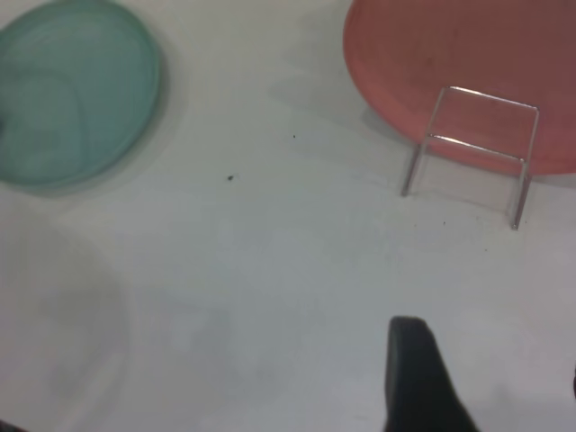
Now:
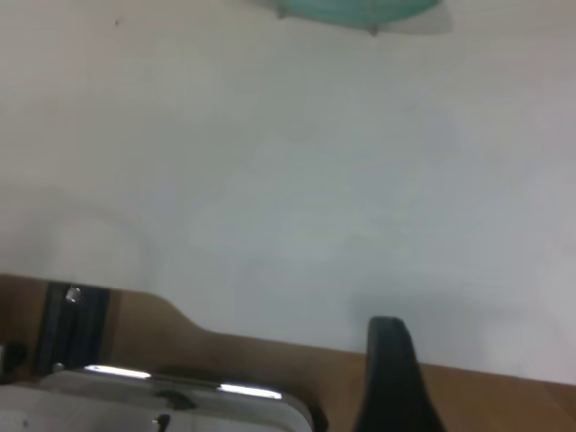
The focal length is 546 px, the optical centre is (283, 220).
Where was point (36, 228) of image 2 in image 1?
[93, 394]
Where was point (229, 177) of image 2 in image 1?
[313, 373]
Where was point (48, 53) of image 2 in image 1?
[147, 204]
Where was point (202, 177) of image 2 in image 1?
[282, 367]
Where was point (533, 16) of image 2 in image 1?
out of view
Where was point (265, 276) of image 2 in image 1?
out of view
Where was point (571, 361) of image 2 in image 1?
out of view
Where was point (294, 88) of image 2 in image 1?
[405, 278]
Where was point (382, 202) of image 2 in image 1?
out of view
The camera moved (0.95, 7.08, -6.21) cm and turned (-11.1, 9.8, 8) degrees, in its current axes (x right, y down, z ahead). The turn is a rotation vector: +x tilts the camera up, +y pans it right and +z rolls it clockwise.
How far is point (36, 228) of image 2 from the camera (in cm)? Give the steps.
Match in image 1: (93, 394)
Lens distortion: small
Without the rotation = (93, 394) rotated by (11.1, -9.8, -8) degrees = (13, 323)
Parallax in y = 323 − 228 = 95 px
Pixels from centre = 323 − 220 = 103 px
Depth = (focal length × move down − pixels from centre × move ahead) ÷ parallax = (546 × 7.08 − 103 × (-6.21)) ÷ 95 = (3865.68 − (-639.63)) ÷ 95 = 4505.31 ÷ 95 = 47.4 cm
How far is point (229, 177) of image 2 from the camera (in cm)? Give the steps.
Match in image 1: (313, 373)
Lens distortion: small
Without the rotation = (313, 373) rotated by (11.1, -9.8, -8) degrees = (233, 265)
Parallax in y = 265 − 177 = 88 px
Pixels from centre = 265 − 220 = 45 px
Depth = (focal length × move down − pixels from centre × move ahead) ÷ parallax = (546 × 7.08 − 45 × (-6.21)) ÷ 88 = (3865.68 − (-279.45)) ÷ 88 = 4145.13 ÷ 88 = 47.1 cm
